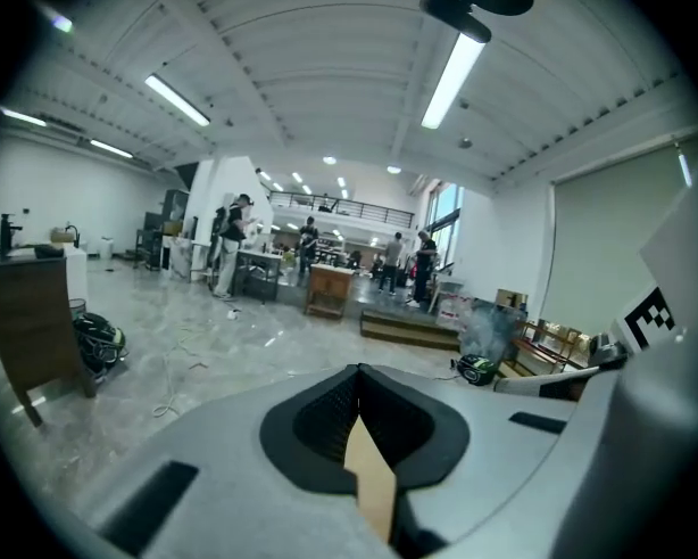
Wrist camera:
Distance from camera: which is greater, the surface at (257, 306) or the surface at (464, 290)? The surface at (464, 290).
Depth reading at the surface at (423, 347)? 2.10 meters.
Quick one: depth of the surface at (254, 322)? 1.87 meters.
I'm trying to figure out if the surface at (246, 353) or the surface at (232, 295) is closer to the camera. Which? The surface at (246, 353).
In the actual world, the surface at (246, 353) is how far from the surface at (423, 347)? 2.06 meters.
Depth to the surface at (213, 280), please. 2.42 meters.
